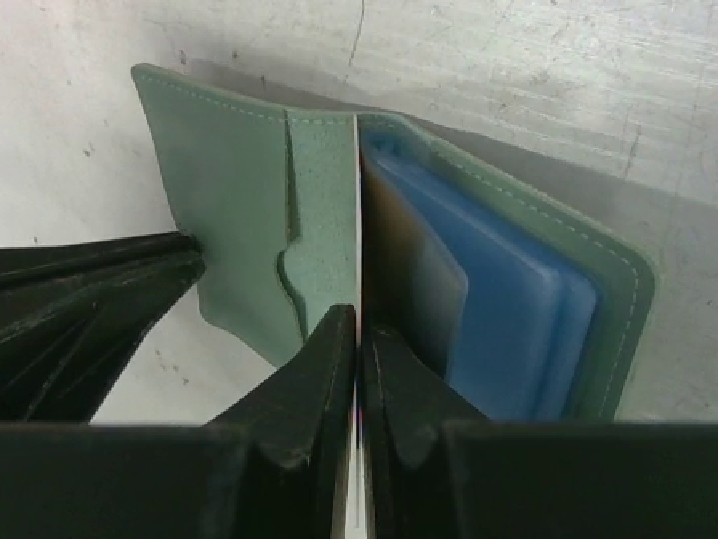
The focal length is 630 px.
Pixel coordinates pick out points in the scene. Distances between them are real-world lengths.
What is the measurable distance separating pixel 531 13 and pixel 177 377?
23.2 centimetres

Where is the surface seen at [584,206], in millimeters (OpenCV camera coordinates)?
(47, -13, 131)

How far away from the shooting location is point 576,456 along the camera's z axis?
33 mm

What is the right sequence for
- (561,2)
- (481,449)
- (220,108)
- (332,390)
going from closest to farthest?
(481,449), (332,390), (561,2), (220,108)

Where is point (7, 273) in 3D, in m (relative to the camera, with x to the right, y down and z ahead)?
(-0.096, 0.001, 0.173)

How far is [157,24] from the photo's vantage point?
0.617ft

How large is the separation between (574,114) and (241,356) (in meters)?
0.167

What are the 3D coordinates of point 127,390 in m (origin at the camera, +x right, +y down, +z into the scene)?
(-0.123, 0.064, 0.339)

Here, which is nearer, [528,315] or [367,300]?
[528,315]

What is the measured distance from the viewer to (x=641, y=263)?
4.88 inches

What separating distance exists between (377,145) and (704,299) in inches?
3.11

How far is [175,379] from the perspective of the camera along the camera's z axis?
0.294 m

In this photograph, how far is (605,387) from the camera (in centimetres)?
13.9

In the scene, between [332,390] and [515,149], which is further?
[515,149]

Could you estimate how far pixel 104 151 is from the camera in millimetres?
241

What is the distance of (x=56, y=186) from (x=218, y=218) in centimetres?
12.6

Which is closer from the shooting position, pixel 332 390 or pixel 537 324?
pixel 332 390

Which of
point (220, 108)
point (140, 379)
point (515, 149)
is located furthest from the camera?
point (140, 379)

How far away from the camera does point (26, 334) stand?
17.0 cm

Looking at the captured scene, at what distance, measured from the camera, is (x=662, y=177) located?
11.8cm

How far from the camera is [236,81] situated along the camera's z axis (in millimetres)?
178
